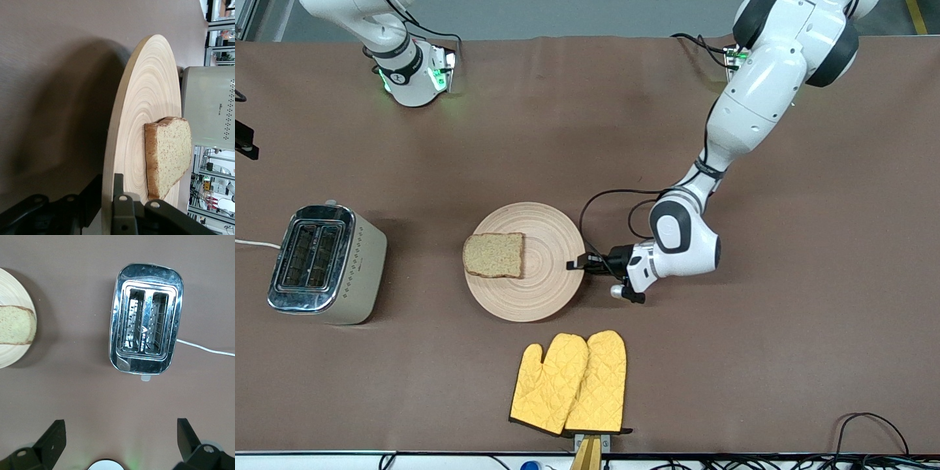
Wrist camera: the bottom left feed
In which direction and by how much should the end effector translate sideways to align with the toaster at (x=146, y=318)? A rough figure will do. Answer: 4 cm right
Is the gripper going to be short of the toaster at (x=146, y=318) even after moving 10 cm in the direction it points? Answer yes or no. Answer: yes
